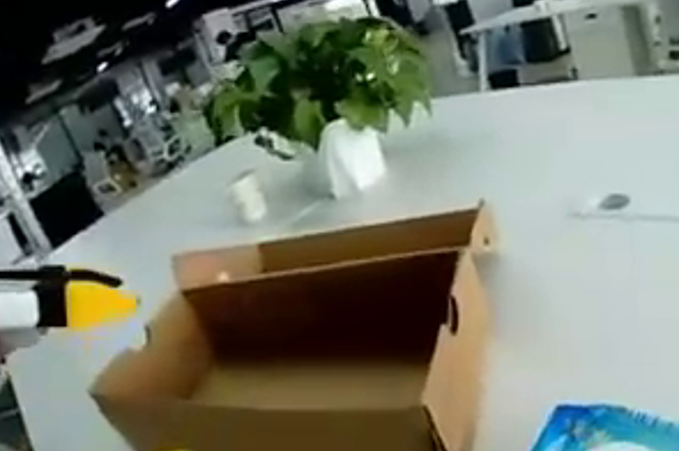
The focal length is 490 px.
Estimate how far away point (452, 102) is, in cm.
118.4
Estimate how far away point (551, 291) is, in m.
0.402
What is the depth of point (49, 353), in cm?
67.5
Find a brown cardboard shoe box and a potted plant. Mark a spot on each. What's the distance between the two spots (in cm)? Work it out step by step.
Brown cardboard shoe box: at (311, 360), depth ~ 43.5 cm
Potted plant: at (316, 93), depth ~ 71.1 cm
Gap in the image plane ~ 33.1 cm
Depth gap = 71.1 - 43.5 = 27.6 cm
Straight-line distance = sqrt(gap in the image plane**2 + depth gap**2) = sqrt(33.1**2 + 27.6**2) = 43.1 cm
